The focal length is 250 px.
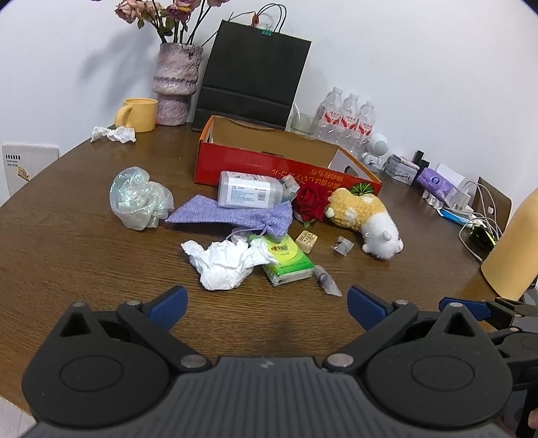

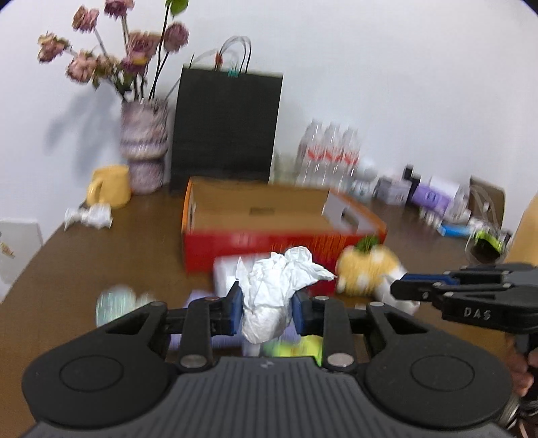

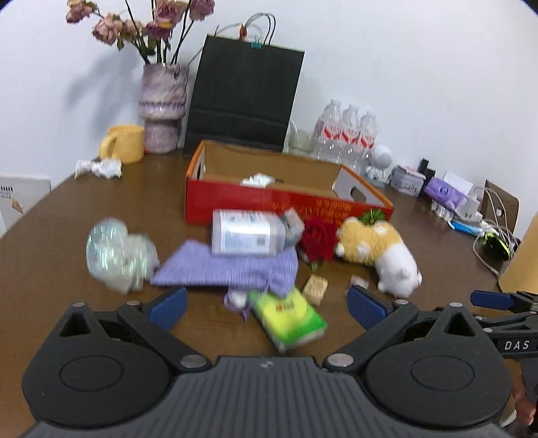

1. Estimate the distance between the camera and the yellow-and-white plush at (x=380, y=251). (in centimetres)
32.3
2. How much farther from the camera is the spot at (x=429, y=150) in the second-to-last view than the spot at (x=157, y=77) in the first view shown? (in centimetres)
31.5
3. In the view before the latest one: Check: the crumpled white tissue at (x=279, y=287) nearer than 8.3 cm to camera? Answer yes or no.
No
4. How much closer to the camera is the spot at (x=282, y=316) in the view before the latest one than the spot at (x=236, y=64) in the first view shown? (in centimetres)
44.1
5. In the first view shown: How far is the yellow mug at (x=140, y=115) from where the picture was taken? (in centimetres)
52.2
